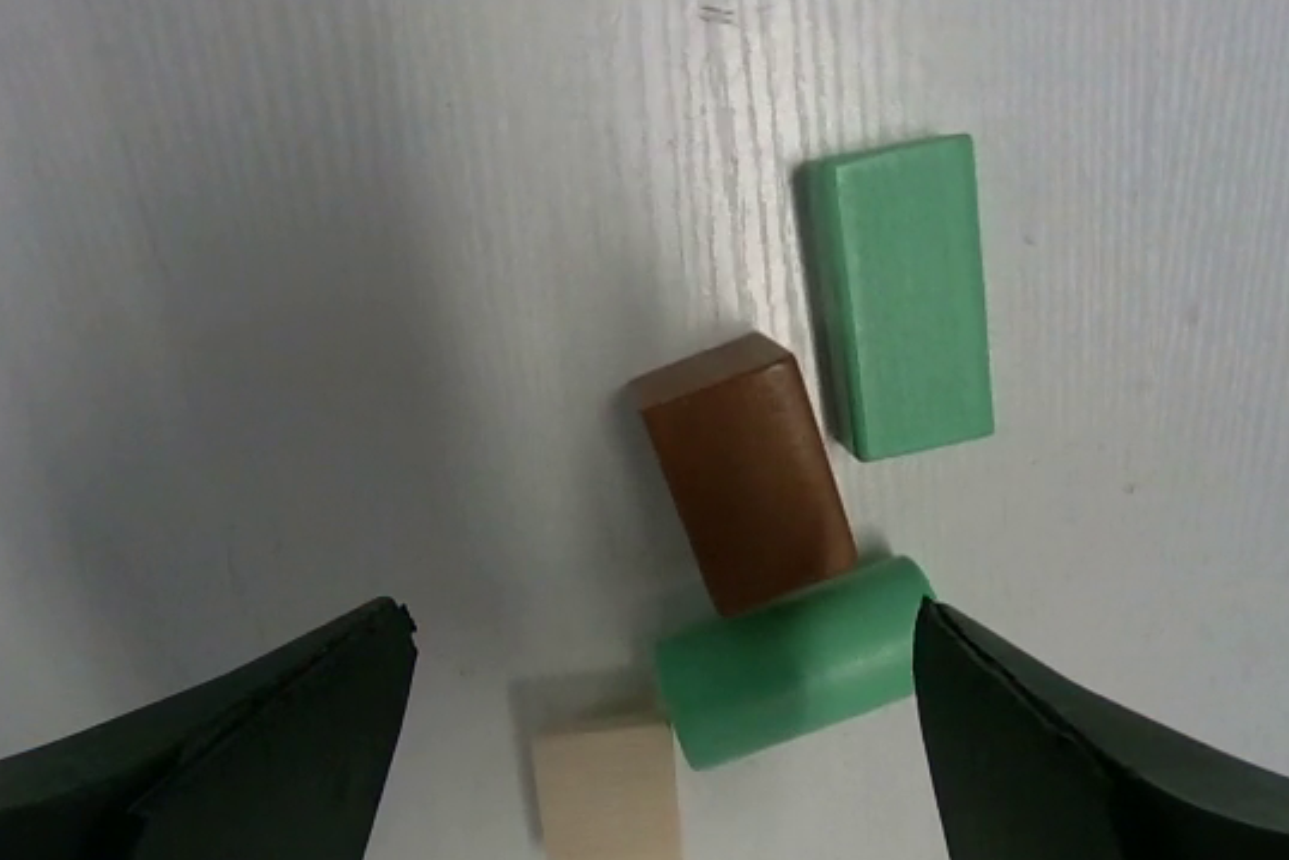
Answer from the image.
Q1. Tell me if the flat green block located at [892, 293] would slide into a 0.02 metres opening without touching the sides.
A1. nope

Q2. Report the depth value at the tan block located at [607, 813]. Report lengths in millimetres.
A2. The tan block located at [607, 813] sits about 202 millimetres away.

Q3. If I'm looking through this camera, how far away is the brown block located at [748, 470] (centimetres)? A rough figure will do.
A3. Roughly 17 centimetres.

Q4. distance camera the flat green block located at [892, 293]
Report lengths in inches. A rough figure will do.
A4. It's roughly 7 inches from the lens.

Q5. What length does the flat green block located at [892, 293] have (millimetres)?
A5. Roughly 59 millimetres.

